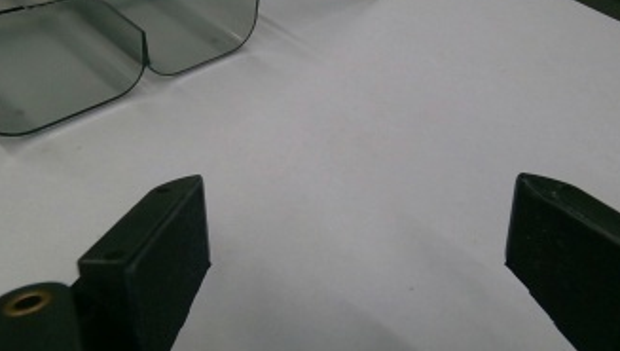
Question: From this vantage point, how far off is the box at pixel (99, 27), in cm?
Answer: That's 13.8 cm.

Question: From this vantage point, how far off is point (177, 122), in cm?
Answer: That's 16.2 cm.

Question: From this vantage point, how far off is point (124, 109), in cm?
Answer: That's 16.1 cm.

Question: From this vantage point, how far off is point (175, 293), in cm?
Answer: That's 7.5 cm.

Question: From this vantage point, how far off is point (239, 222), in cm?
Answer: That's 13.6 cm.

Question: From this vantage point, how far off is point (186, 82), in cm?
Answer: That's 17.9 cm.

